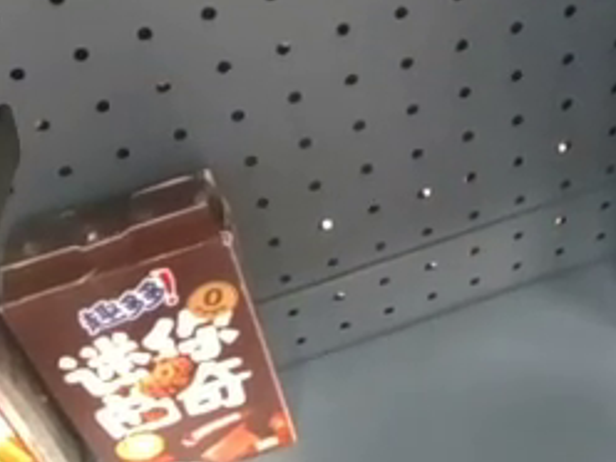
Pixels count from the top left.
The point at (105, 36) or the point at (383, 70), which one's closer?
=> The point at (105, 36)
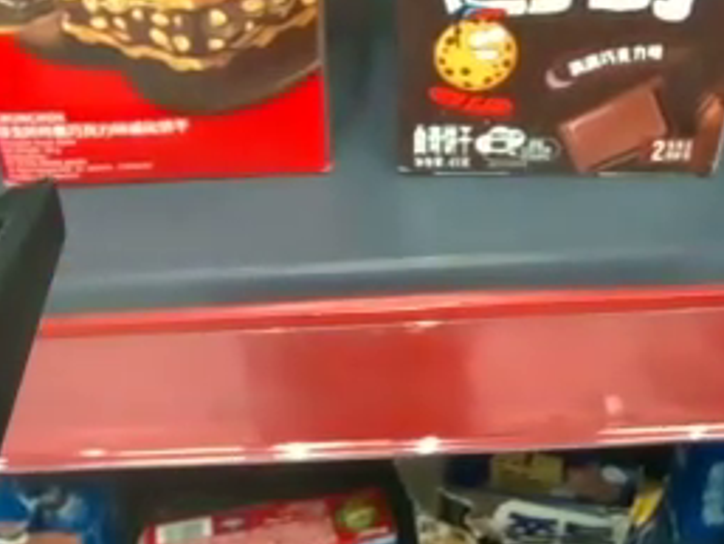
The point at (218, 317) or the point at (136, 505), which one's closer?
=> The point at (218, 317)
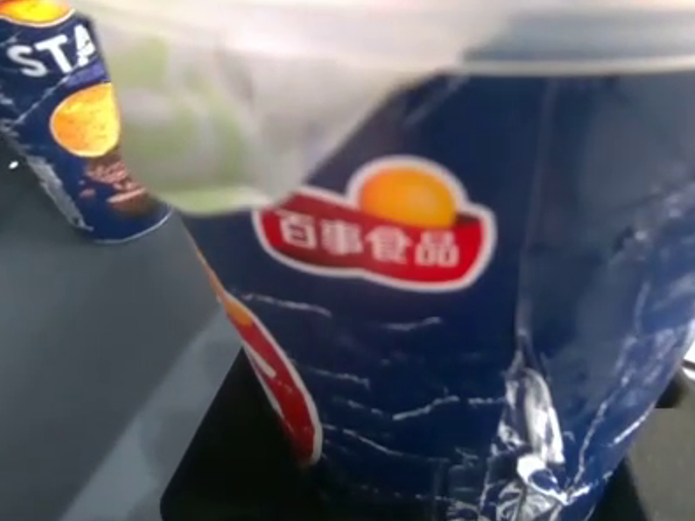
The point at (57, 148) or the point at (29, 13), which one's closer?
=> The point at (29, 13)
